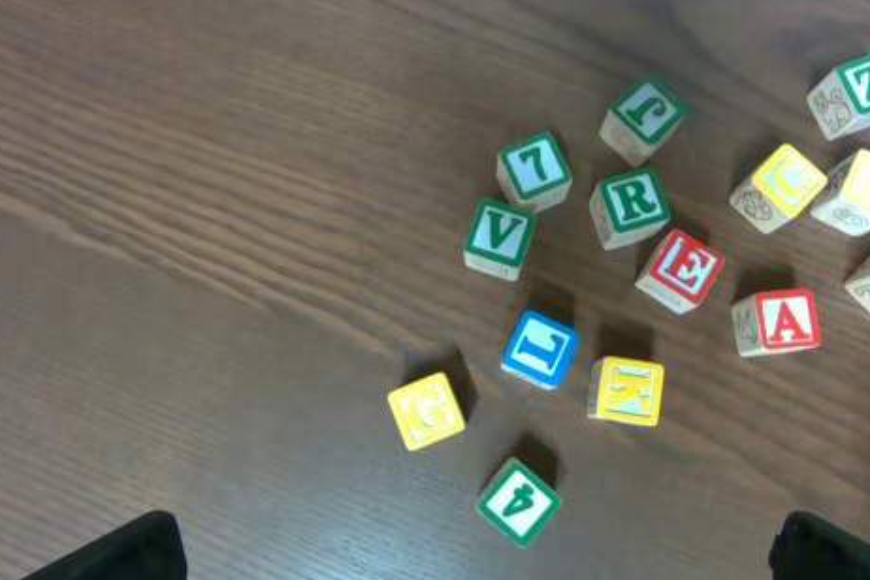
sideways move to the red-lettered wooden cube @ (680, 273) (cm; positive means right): 10.4
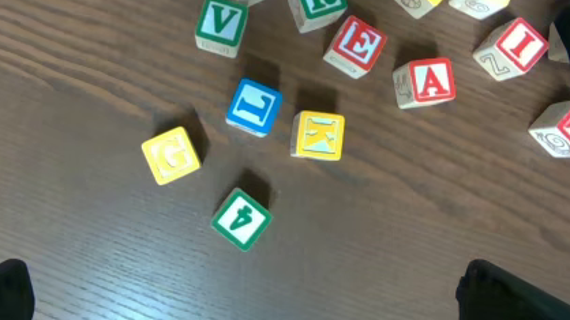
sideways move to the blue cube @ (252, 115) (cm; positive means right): 0.8
